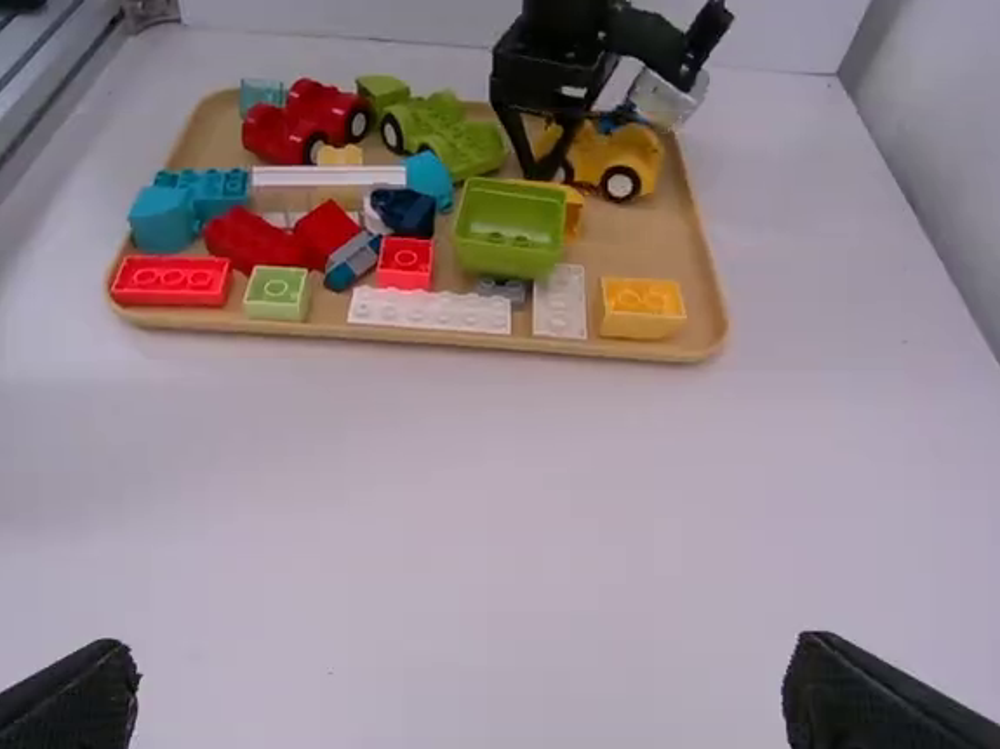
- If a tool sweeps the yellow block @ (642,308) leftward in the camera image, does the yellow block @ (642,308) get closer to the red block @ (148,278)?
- yes
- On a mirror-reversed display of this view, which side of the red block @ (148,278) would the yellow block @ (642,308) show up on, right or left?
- left
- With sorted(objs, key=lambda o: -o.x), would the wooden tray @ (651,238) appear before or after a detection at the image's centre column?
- before
